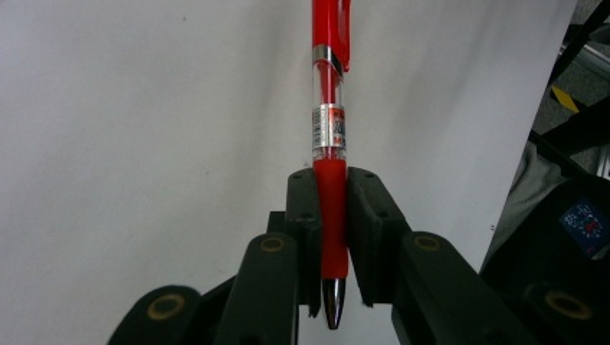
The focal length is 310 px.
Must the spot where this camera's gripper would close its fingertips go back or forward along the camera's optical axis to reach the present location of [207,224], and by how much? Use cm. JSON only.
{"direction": "forward", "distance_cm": 2.8}

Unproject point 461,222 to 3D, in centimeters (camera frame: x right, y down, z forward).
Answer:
(8.3, 2.6, 16.5)

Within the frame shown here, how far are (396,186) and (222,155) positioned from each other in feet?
0.291

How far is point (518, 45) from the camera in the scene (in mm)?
194

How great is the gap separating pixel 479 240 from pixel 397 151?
65 millimetres

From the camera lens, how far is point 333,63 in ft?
0.315

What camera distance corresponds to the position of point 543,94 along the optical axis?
19.2 cm

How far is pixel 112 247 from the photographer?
13.2 centimetres

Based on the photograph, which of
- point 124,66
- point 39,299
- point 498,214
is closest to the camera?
point 39,299

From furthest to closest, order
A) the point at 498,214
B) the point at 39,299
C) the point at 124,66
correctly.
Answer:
the point at 498,214 → the point at 124,66 → the point at 39,299

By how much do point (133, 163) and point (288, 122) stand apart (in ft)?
0.243

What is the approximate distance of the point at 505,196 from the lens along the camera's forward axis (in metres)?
0.173

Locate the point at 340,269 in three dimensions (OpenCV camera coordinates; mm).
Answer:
(10, 27, 88)

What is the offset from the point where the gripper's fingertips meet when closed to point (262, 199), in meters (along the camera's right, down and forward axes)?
(-0.030, 0.005, 0.034)

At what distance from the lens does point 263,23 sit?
164 mm

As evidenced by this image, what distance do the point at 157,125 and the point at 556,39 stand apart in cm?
24.7

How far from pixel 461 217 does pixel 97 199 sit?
0.176m

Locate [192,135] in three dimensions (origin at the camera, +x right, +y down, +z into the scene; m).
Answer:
(-0.053, -0.017, 0.147)

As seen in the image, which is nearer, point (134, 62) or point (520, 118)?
point (134, 62)

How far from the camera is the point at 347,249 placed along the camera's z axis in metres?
0.091

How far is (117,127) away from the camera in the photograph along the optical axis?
0.463 ft

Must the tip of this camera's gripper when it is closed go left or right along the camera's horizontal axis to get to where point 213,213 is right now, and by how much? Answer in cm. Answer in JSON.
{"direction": "left", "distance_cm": 5.1}

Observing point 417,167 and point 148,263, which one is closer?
point 148,263

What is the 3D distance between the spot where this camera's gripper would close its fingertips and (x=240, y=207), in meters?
0.051

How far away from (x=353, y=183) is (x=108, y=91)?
0.410 feet

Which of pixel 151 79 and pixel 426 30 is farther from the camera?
pixel 426 30

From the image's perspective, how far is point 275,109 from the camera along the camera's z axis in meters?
0.157
